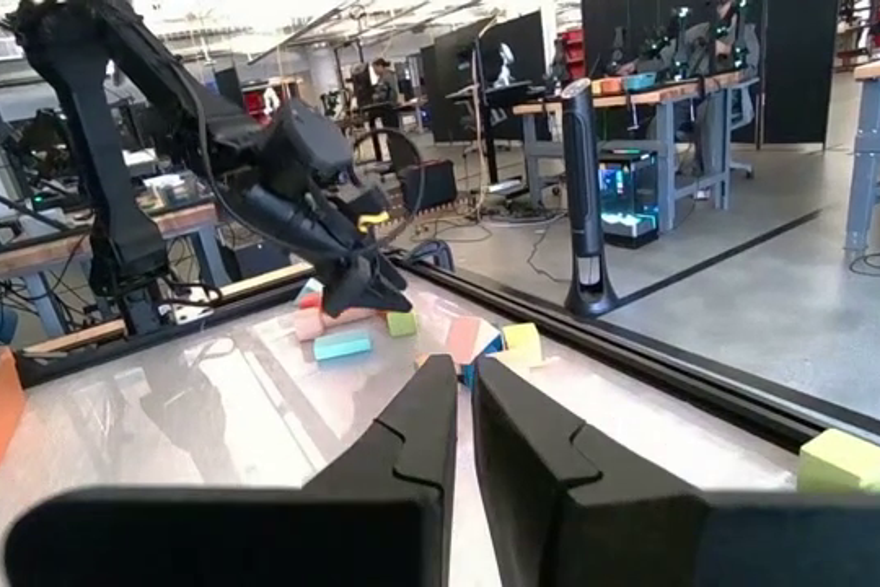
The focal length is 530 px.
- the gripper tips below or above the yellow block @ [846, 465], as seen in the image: above
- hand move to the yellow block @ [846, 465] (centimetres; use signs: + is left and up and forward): (-22, -12, +13)
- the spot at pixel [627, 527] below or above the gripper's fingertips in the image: below
